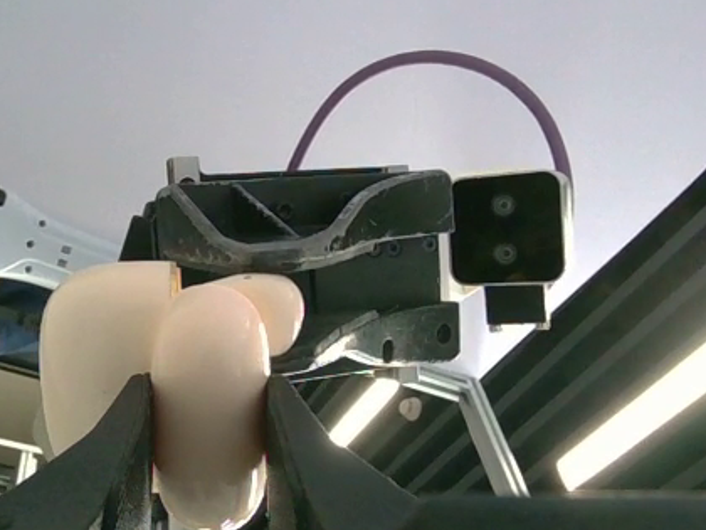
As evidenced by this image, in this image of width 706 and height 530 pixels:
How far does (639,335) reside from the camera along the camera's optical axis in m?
2.486

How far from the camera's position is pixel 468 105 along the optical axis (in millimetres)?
869

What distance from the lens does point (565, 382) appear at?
8.815 ft

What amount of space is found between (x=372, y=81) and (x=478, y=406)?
0.573 metres

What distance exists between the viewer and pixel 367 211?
0.719 ft

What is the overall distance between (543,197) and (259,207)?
12.0 cm

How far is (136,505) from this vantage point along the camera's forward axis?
9.7 cm

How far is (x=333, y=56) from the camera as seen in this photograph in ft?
2.599

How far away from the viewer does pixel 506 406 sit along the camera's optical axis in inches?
113.59

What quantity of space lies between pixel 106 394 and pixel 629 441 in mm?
2403

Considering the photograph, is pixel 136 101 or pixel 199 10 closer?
pixel 199 10

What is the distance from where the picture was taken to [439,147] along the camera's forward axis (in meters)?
0.897

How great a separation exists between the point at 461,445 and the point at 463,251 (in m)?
2.891

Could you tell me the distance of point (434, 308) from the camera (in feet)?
0.842

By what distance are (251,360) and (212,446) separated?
18 mm

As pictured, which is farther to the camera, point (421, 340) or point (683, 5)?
point (683, 5)

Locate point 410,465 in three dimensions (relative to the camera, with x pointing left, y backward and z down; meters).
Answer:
(-0.246, -3.310, 0.901)

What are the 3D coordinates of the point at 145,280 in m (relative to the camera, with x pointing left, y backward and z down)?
(0.044, -0.149, 0.003)

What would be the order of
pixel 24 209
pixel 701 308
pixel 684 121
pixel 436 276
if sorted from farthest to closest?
pixel 701 308 > pixel 684 121 > pixel 24 209 > pixel 436 276

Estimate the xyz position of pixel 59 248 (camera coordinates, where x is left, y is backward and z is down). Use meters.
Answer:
(0.213, -0.500, -0.013)

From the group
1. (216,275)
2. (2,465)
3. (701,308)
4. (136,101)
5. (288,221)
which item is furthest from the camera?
(2,465)

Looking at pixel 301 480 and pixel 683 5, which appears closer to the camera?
pixel 301 480

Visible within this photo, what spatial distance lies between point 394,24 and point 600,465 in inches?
76.90
